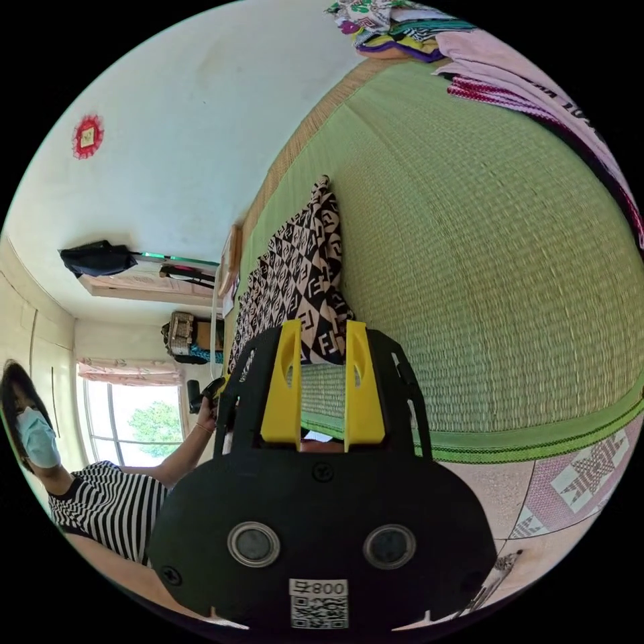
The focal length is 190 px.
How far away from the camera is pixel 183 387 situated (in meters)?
2.529

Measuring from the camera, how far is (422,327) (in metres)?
0.158

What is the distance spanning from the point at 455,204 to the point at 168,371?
3.609 metres

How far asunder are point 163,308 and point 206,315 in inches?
26.12

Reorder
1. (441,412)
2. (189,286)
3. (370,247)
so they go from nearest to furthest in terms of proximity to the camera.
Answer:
(441,412)
(370,247)
(189,286)

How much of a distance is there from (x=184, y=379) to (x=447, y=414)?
3.501m

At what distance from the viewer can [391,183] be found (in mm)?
196

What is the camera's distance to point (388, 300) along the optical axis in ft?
0.638

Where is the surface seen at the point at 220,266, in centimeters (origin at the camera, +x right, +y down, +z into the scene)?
(-79.5, -47.5, 126.3)

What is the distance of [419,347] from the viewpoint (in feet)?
0.523

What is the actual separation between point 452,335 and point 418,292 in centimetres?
5.2

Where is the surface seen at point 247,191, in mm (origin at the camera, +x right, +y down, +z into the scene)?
(-467, -836, 913)

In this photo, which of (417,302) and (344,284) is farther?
(344,284)

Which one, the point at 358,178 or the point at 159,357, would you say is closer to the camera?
the point at 358,178

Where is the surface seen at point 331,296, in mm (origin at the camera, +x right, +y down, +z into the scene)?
(9, -40, 232)

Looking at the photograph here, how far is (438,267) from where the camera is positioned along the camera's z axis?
0.147 m

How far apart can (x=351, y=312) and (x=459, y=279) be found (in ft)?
0.430

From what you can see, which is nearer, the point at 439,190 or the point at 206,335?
the point at 439,190

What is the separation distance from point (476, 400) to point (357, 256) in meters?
0.214

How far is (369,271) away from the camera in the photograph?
0.219m

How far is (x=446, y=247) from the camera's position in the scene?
14.0 centimetres

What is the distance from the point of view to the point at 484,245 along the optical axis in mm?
110

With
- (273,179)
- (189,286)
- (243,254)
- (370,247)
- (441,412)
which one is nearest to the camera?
(441,412)
